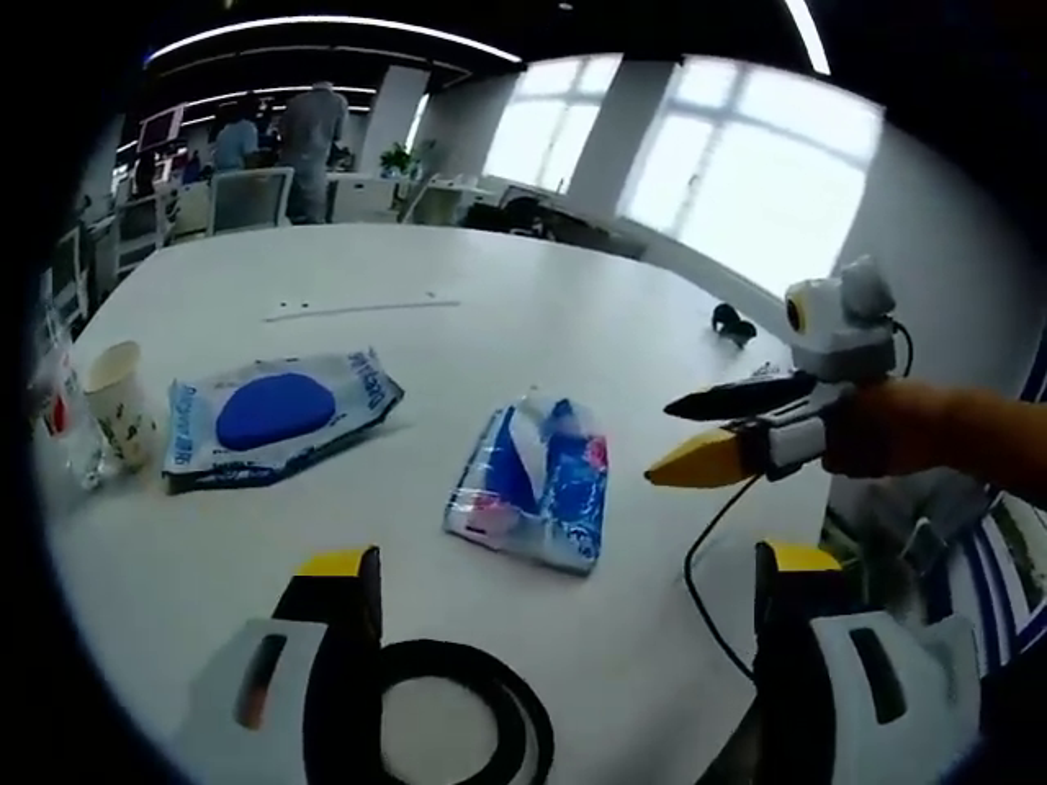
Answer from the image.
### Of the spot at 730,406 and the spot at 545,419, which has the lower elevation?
spot at 545,419

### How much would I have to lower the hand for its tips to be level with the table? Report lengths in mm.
94

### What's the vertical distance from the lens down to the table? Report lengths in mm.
202

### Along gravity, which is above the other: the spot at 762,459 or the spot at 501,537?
spot at 762,459

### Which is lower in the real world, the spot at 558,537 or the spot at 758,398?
spot at 558,537

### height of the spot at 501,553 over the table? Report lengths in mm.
0

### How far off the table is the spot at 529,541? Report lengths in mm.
23

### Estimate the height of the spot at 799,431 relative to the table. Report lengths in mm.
151

